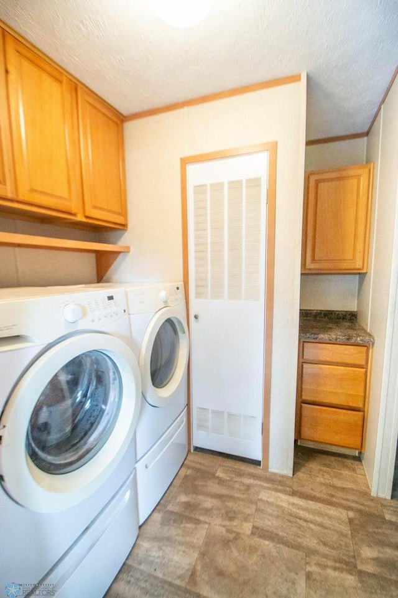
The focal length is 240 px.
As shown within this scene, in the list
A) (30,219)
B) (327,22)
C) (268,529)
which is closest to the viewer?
(327,22)

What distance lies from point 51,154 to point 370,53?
5.36 ft

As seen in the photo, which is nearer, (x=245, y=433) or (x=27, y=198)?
(x=27, y=198)

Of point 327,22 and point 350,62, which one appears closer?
point 327,22

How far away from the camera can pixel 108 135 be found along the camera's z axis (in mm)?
1539

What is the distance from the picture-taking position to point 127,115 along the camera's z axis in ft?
5.37

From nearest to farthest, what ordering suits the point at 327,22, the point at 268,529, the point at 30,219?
the point at 327,22
the point at 268,529
the point at 30,219

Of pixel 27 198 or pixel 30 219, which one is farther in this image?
pixel 30 219

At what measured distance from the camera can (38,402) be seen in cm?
77

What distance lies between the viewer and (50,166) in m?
1.21

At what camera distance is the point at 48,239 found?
1.21m

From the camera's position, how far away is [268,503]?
134 centimetres

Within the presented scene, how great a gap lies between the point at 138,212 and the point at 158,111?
0.65 meters

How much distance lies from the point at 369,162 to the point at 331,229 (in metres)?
0.59

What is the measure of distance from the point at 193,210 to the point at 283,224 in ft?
1.88

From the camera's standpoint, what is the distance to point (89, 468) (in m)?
0.87

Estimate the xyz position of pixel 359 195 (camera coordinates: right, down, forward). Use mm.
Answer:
(1161, -750, 1728)

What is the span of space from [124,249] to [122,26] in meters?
1.09

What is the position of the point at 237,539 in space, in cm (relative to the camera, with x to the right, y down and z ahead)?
(19, 116, 115)

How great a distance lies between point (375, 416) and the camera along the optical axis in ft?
4.66

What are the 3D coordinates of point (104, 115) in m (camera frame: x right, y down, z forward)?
(-0.60, -1.15, 1.50)

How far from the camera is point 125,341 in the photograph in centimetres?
102

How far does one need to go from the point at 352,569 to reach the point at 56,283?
2.14m
